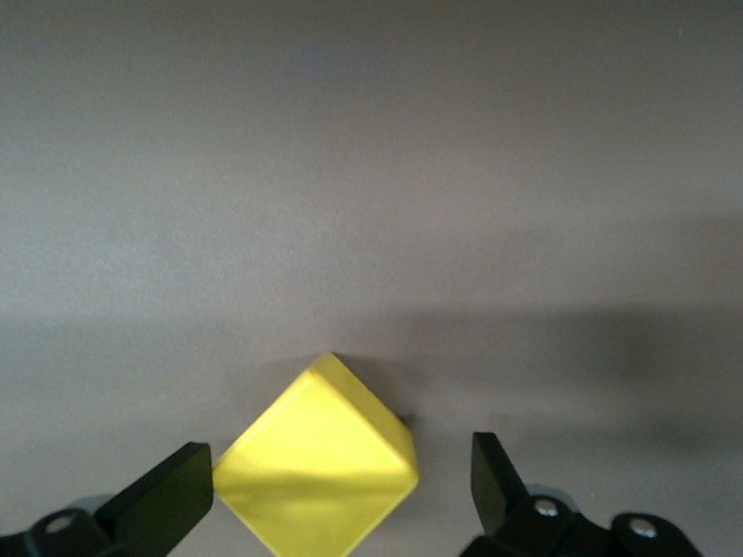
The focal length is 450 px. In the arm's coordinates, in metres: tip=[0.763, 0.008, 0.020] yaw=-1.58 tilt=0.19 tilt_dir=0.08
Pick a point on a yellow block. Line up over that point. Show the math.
Yellow block: at (318, 470)
Where the gripper would land: (344, 443)
Offset right in the image: about -0.006 m
Offset up in the image: about -0.002 m
Image right, in the arm's axes = (cos(yaw), sin(yaw)) = (cos(-1.58), sin(-1.58)) = (-0.009, -1.000)
Image up, in the arm's axes = (-sin(yaw), cos(yaw)) = (1.000, -0.009)
Move = offset right * image right + offset up * image up = -0.006 * (-0.009, -1.000) + (-0.002) * (1.000, -0.009) = (-0.002, 0.006) m
Target = tip + move = (0.763, 0.008) + (-0.002, 0.006) = (0.761, 0.014) m
Length of the move = sqrt((-0.002)^2 + 0.006^2) = 0.006 m
Lined up before moving (within 0.02 m)? 0.006 < 0.02, so yes
